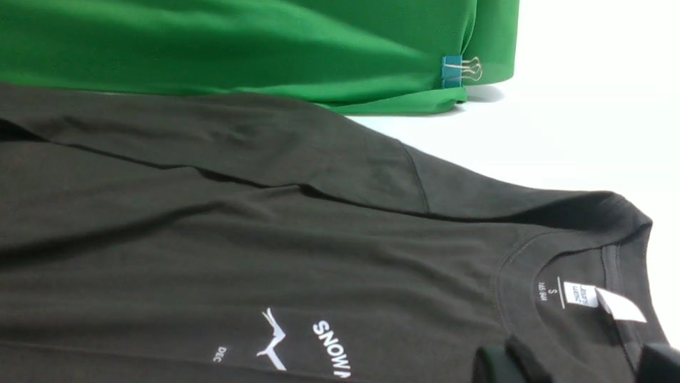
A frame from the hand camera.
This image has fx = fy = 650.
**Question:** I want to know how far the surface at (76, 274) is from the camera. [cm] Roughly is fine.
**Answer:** 40 cm

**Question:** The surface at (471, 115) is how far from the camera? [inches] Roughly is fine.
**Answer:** 26 in

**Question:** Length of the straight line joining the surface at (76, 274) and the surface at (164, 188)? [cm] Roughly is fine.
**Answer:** 12 cm

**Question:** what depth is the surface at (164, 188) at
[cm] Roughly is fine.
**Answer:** 50 cm

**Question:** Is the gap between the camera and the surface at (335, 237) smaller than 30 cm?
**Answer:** No

